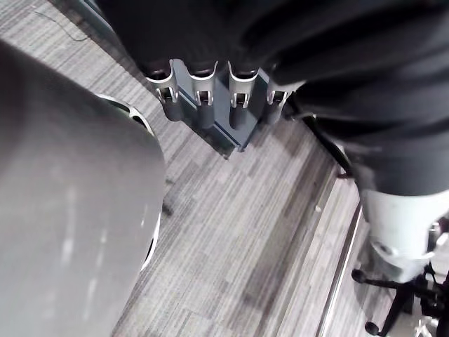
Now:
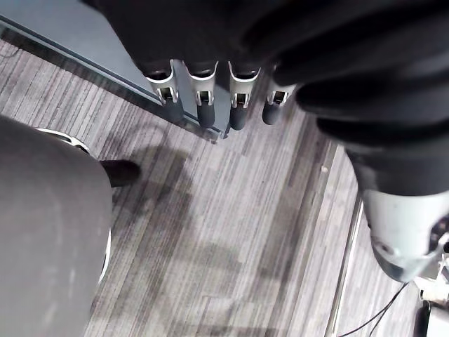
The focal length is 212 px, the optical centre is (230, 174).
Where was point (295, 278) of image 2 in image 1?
[276, 313]
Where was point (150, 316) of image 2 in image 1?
[126, 318]
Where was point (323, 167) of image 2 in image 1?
[317, 207]
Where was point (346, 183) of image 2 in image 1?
[335, 227]
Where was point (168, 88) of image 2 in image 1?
on the gripper
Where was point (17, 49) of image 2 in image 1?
[86, 37]
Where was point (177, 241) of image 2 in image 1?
[172, 242]
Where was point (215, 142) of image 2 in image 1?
[227, 158]
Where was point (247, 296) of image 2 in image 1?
[227, 321]
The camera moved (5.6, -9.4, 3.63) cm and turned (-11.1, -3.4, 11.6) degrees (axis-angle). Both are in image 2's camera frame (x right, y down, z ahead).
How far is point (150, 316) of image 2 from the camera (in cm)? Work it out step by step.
Match in image 1: (126, 318)
Lens distortion: small
With the camera's turn undone = (126, 318) rotated by (11.1, 3.4, -11.6) degrees = (174, 276)
Parallax in y = 276 - 316 = -40 px
Pixels from centre = 276 - 174 = 102 px
Depth = (focal length * move down - pixels from centre * move ahead) / parallax = (212 * (-9.4) - 102 * 3.63) / (-40) = (-1992.8 - 370.26) / (-40) = -2363.06 / (-40) = 59.1 cm
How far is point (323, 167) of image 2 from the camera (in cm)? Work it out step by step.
Match in image 1: (317, 207)
Lens distortion: small
With the camera's turn undone = (317, 207) rotated by (11.1, 3.4, -11.6) degrees = (333, 146)
Parallax in y = 146 - 167 = -21 px
Pixels from centre = 146 - 174 = -28 px
Depth = (focal length * move down - pixels from centre * move ahead) / parallax = (212 * (-9.4) - (-28) * 3.63) / (-21) = (-1992.8 - (-101.64)) / (-21) = -1891.16 / (-21) = 90.1 cm
